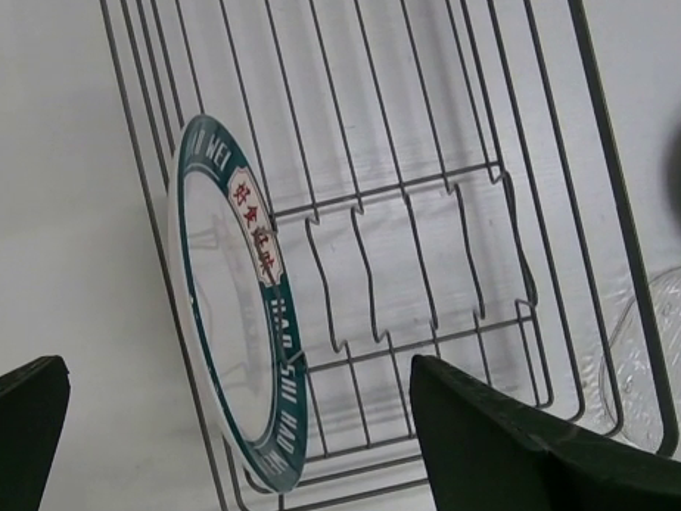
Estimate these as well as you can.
1. What's the depth of the rimmed plate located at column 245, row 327 in this frame? A rough figure will do.
about 16 inches
